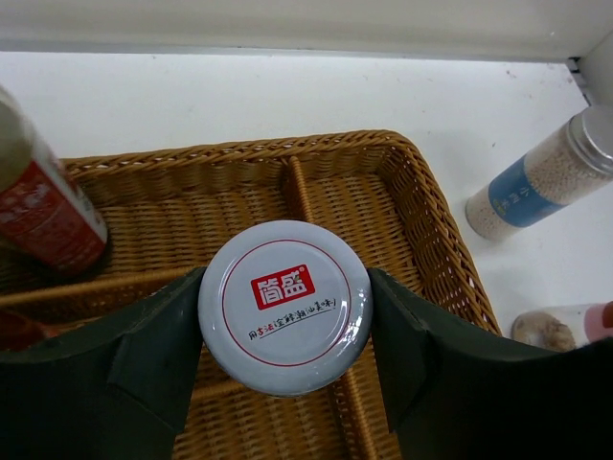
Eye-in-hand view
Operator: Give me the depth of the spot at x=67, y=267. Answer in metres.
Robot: 0.262m.
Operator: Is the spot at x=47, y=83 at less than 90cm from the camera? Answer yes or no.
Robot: Yes.
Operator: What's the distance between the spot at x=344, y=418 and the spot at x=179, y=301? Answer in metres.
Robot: 0.230m.
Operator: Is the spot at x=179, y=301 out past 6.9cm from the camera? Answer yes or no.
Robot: Yes.
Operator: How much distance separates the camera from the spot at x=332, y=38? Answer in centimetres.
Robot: 49.1cm.
